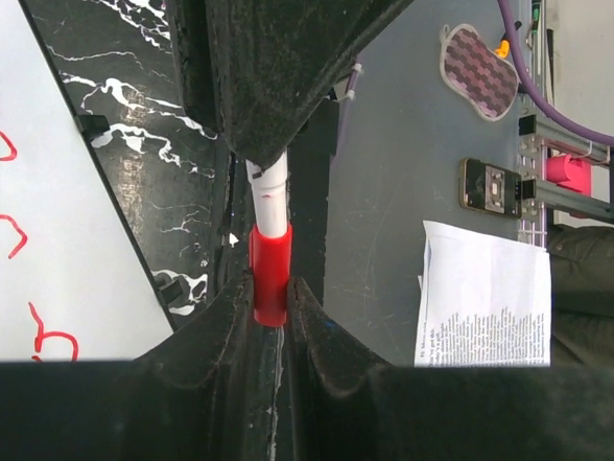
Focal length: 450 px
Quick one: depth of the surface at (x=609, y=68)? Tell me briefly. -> From the viewpoint of this photo, the surface at (x=609, y=68) is 199.9 cm away.
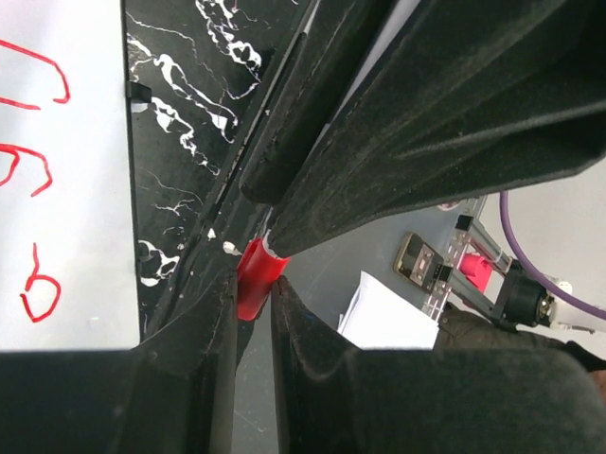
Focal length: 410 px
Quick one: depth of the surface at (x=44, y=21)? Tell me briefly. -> From the viewpoint of this photo, the surface at (x=44, y=21) is 23.8 cm away.
